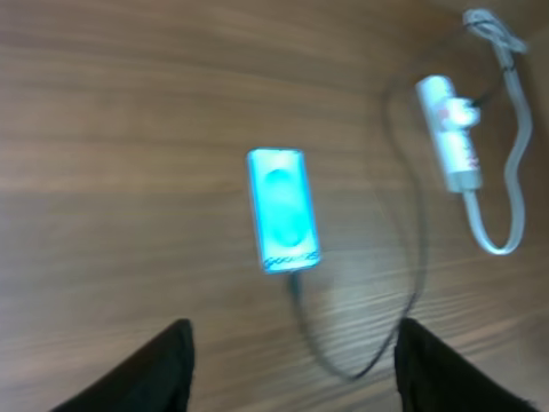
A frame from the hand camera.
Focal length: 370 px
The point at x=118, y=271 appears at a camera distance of 0.34 meters.
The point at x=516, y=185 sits 0.70 meters from the camera.
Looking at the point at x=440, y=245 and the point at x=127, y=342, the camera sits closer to the point at x=127, y=342.
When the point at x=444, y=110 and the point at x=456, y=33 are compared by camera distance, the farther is the point at x=456, y=33.
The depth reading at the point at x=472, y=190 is 0.61 meters.
